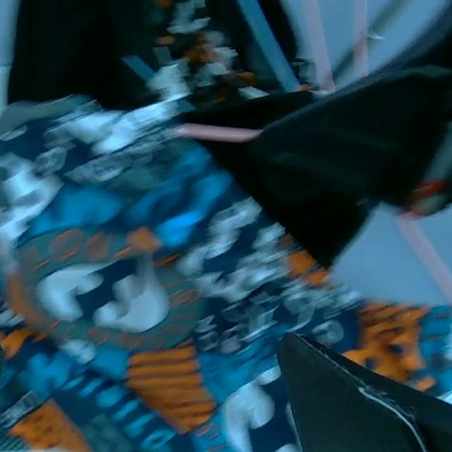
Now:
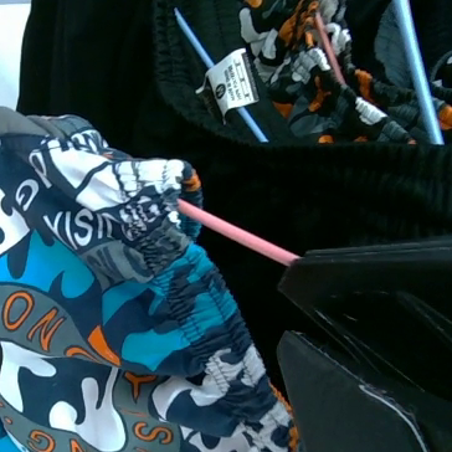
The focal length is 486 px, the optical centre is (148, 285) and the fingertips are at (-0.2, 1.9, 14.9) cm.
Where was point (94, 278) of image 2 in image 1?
[124, 199]
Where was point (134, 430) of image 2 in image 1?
[171, 299]
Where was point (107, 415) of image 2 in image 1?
[146, 298]
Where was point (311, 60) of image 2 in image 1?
[214, 69]
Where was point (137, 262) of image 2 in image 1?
[158, 173]
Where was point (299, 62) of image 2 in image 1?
[208, 71]
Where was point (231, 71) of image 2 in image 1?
[168, 78]
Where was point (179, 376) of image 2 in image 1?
[199, 242]
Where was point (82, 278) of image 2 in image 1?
[113, 203]
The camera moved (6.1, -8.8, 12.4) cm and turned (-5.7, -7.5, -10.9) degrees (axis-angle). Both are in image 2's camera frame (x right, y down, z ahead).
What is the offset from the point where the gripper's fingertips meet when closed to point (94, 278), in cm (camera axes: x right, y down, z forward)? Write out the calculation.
Same point in image 1: (124, 199)
Lens distortion: small
Corrected for the turn = (124, 199) rotated by (5.7, 7.5, 10.9) degrees = (209, 151)
Parallax in y = 151 - 278 = -127 px
Pixels from centre = 151 - 285 = -134 px
Depth = (focal length * move down - pixels from centre * move ahead) / parallax = (486 * (-8.8) - (-134) * 12.4) / (-127) = (-4276.8 - (-1661.6)) / (-127) = -2615.2 / (-127) = 20.6 cm
Right of the camera = (x - centre x) * depth / focal length = (94 - 148) * 20.6 / 486 = -2.3 cm
Down from the camera = (y - centre y) * depth / focal length = (278 - 285) * 20.6 / 486 = -0.3 cm
From the fingertips = (right, down, depth) - fingertips = (-2.3, -0.3, 20.6) - (-0.2, 1.9, 14.9) = (-2.1, -2.2, 5.7) cm
Between the fingers? no
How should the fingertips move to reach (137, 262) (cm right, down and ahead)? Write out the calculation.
Same point in image 1: (158, 173)
Lens distortion: small
Corrected for the turn = (158, 173) rotated by (5.7, 7.5, 10.9) degrees = (250, 129)
Parallax in y = 129 - 262 = -133 px
Pixels from centre = 129 - 285 = -156 px
Depth = (focal length * move down - pixels from centre * move ahead) / parallax = (486 * (-8.8) - (-156) * 12.4) / (-133) = (-4276.8 - (-1934.4)) / (-133) = -2342.4 / (-133) = 17.6 cm
Right of the camera = (x - centre x) * depth / focal length = (137 - 148) * 17.6 / 486 = -0.4 cm
Down from the camera = (y - centre y) * depth / focal length = (262 - 285) * 17.6 / 486 = -0.8 cm
From the fingertips = (right, down, depth) - fingertips = (-0.4, -0.8, 17.6) - (-0.2, 1.9, 14.9) = (-0.2, -2.7, 2.7) cm
Between the fingers? no
